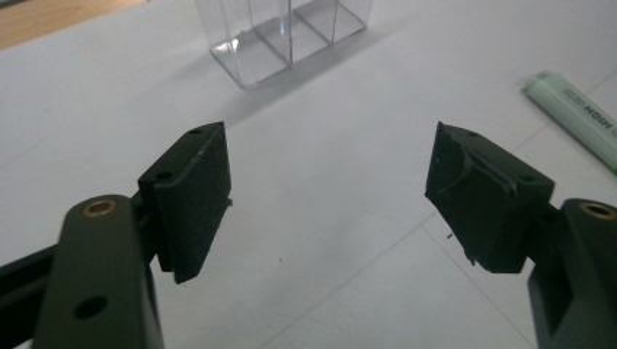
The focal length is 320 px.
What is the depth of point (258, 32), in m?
0.206
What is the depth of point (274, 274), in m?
0.173
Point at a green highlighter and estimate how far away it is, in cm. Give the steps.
Position in the image: (581, 117)
Edges: (568, 130), (593, 103)
Size in pixels = √((593 - 568)² + (130 - 103)²) = 37 px
Real size ≈ 2.4 cm
Depth = focal length · real size / size in pixels = 320 · 2.4 / 37 = 20.8 cm
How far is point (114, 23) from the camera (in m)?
0.271
